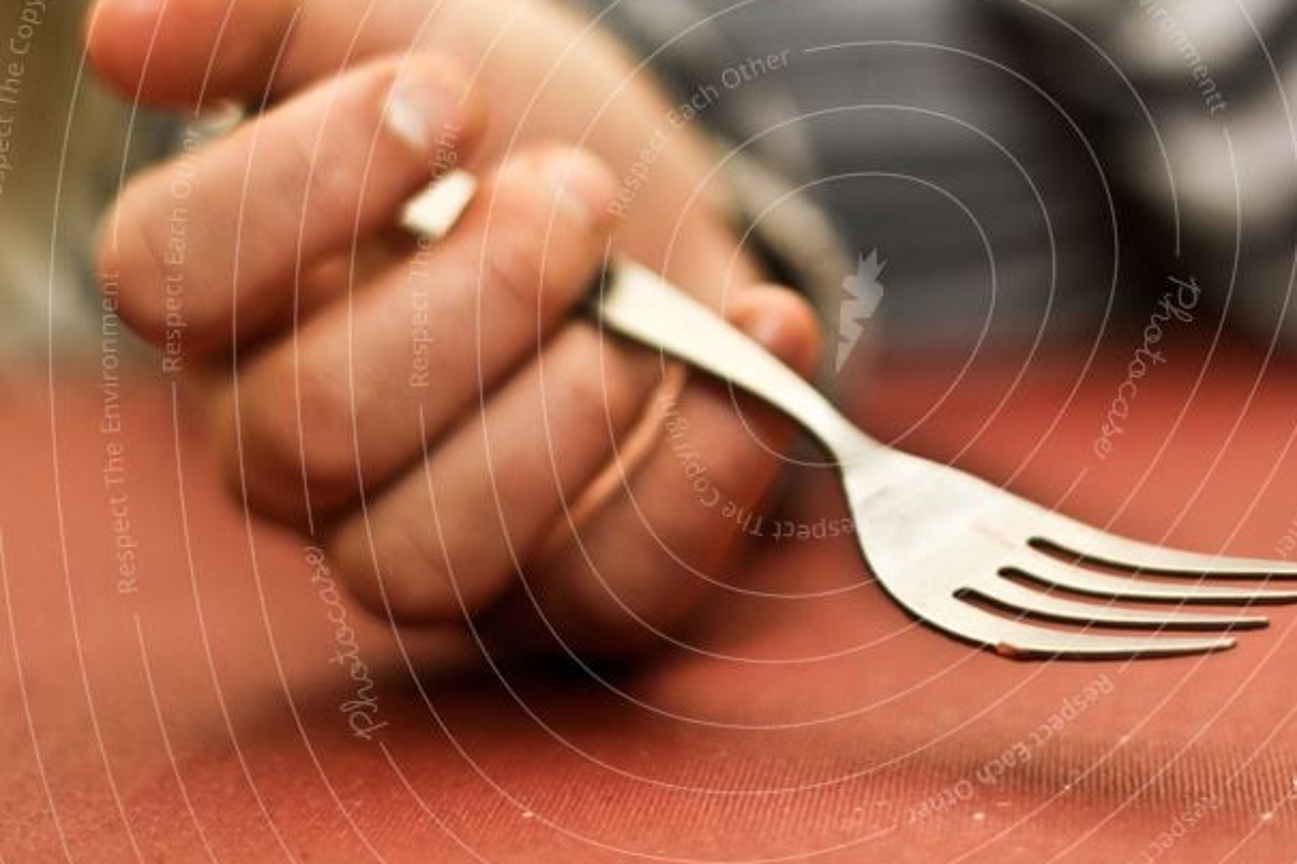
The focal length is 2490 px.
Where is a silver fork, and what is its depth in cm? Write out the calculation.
Position in the image: (965, 522)
Endpoints: (599, 309), (1216, 650)
Apparent size = sqrt((1216 - 599)^2 + (650 - 309)^2) = 705 px
Actual size ≈ 10.0 cm
Depth = focal length * actual size / apparent size = 2490 * 10.0 / 705 = 35.3 cm
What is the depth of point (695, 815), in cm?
35.1
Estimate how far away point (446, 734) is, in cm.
35.1
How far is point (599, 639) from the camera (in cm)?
35.7
